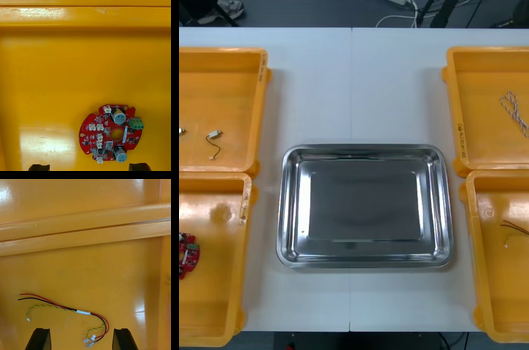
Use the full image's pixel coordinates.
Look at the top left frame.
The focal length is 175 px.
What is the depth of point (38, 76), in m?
0.224
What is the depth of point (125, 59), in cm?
21.9
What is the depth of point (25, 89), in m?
0.230
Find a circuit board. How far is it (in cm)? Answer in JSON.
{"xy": [111, 133], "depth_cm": 24.2}
